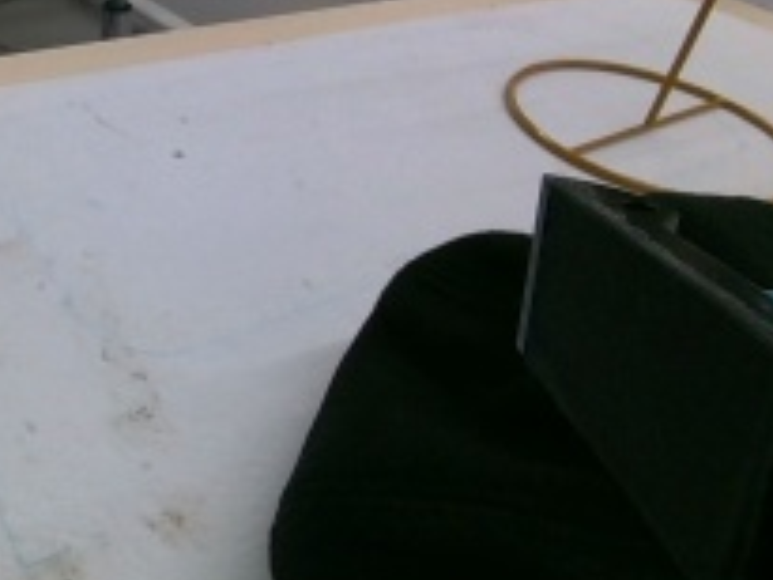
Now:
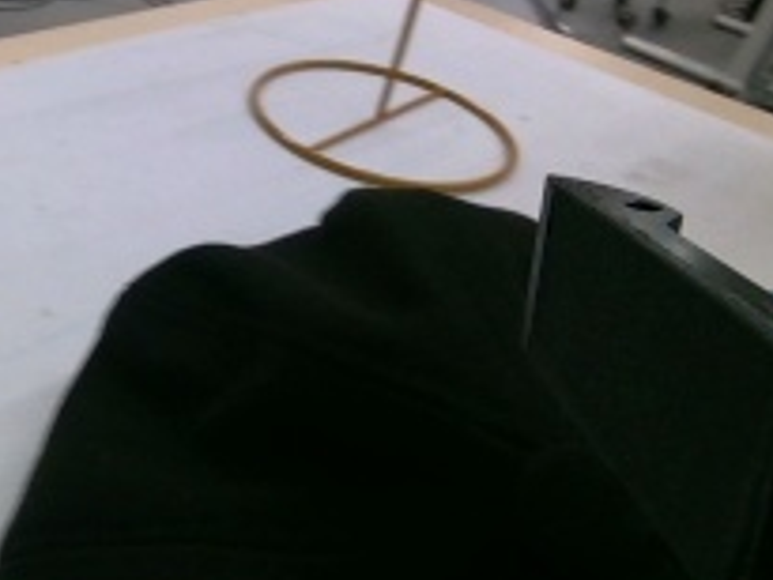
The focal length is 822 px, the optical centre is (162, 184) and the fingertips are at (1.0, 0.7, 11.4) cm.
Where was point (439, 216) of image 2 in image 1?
out of view
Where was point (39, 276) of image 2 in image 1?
[299, 249]
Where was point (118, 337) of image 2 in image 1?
[396, 309]
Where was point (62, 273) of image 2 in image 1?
[320, 247]
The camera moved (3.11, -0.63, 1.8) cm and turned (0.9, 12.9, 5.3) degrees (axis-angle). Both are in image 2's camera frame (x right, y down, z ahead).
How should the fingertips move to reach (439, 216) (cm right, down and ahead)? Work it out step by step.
Same point in image 1: out of view, so can't triangulate
Estimated depth ≈ 20.6 cm
Right of the camera = (x − centre x) × depth / focal length = (439 − 162) × 20.6 / 822 = 6.9 cm
Down from the camera = (y − centre y) × depth / focal length = (216 − 184) × 20.6 / 822 = 0.8 cm
From the fingertips = (right, down, depth) − fingertips = (6.9, 0.8, 20.6) − (1.0, 0.7, 11.4) = (5.9, 0.1, 9.2) cm
Between the fingers? no
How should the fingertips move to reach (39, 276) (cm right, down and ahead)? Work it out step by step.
Same point in image 1: (299, 249)
Lens distortion: small
Without the rotation = (299, 249) rotated by (-0.9, -12.9, -5.3) degrees = (119, 257)
Parallax in x = 119 − 39 = 80 px
Pixels from centre = 119 − 162 = -43 px
Depth = (focal length × move right − pixels from centre × move ahead) / parallax = (822 × 3.11 − (-43) × 1.8) / 80 = (2556.42 − (-77.4)) / 80 = 2633.82 / 80 = 32.9 cm
Right of the camera = (x − centre x) × depth / focal length = (39 − 162) × 32.9 / 822 = -4.9 cm
Down from the camera = (y − centre y) × depth / focal length = (276 − 184) × 32.9 / 822 = 3.7 cm
From the fingertips = (right, down, depth) − fingertips = (-4.9, 3.7, 32.9) − (1.0, 0.7, 11.4) = (-5.9, 3.0, 21.5) cm
Between the fingers? no
